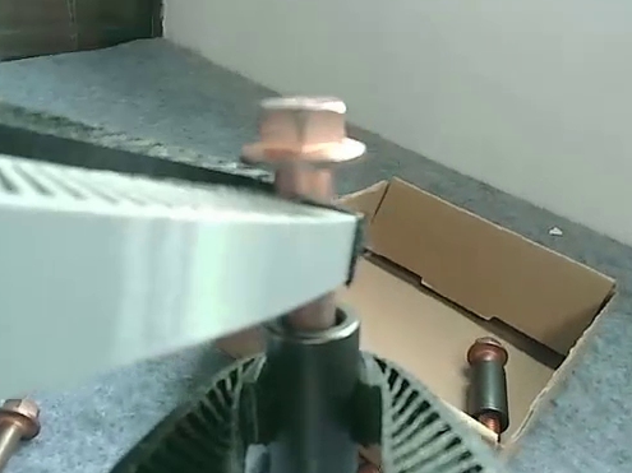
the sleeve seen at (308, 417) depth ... 11 centimetres.
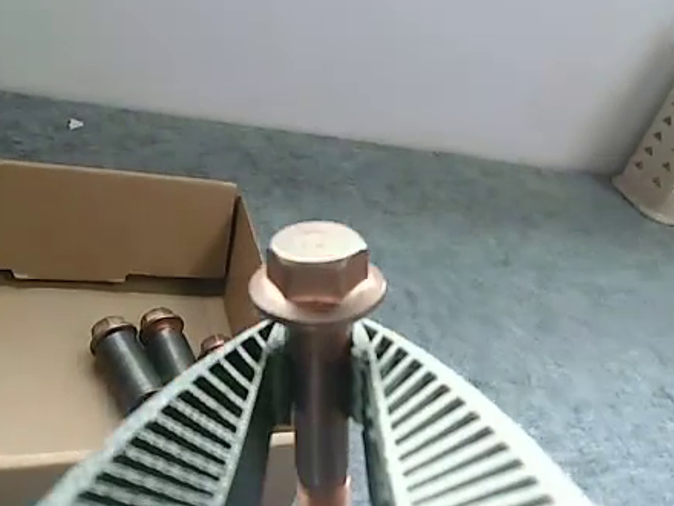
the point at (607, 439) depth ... 38 centimetres.
